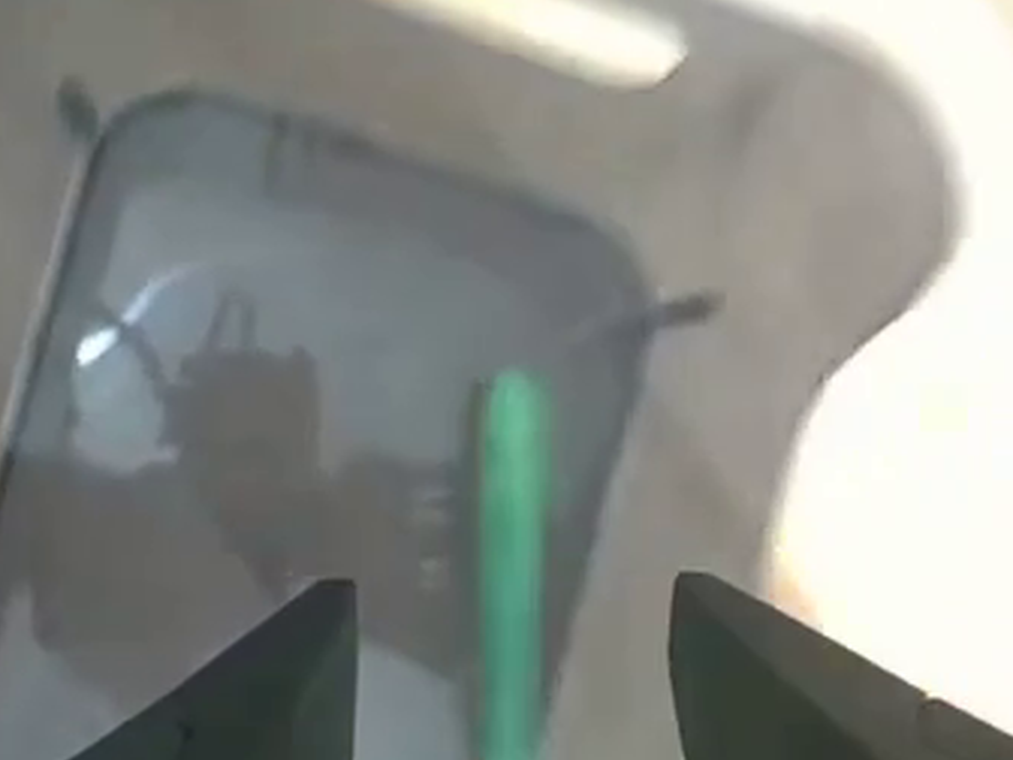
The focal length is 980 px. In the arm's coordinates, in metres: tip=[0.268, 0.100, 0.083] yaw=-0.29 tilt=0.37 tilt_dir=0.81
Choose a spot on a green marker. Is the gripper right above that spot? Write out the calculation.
Green marker: at (514, 580)
Going straight down, the gripper lands at: (399, 523)
Gap right in the image ≈ 0.025 m
Gap up in the image ≈ -0.013 m
Image right, in the arm's axes = (cos(yaw), sin(yaw)) = (cos(-0.29), sin(-0.29)) = (0.958, -0.286)
Image up, in the arm's axes = (-sin(yaw), cos(yaw)) = (0.286, 0.958)
Move = gap right * image right + gap up * image up = 0.025 * (0.958, -0.286) + (-0.013) * (0.286, 0.958) = (0.020, -0.020) m
Target = tip + move = (0.268, 0.100) + (0.020, -0.020) = (0.288, 0.080) m
Distance to move = sqrt(0.020^2 + (-0.020)^2) = 0.028 m
Lined up (within 0.02 m)? 0.028 >= 0.02, so no
